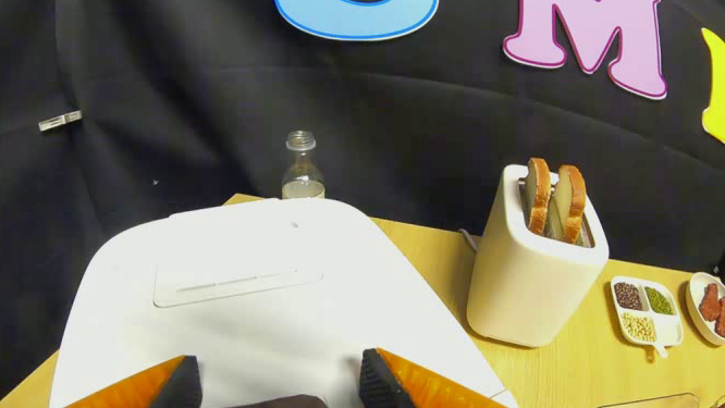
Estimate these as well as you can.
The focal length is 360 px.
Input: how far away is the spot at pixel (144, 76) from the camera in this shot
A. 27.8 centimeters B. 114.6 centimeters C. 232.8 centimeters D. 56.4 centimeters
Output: D. 56.4 centimeters
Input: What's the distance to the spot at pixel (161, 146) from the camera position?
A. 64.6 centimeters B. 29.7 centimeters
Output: A. 64.6 centimeters
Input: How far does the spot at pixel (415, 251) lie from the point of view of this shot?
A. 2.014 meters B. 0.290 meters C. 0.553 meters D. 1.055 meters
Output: C. 0.553 meters
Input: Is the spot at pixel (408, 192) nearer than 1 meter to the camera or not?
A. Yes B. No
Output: A. Yes
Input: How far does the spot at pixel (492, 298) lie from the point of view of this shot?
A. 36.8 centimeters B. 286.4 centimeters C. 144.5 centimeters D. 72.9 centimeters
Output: A. 36.8 centimeters
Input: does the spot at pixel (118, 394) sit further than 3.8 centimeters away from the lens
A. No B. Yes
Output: B. Yes
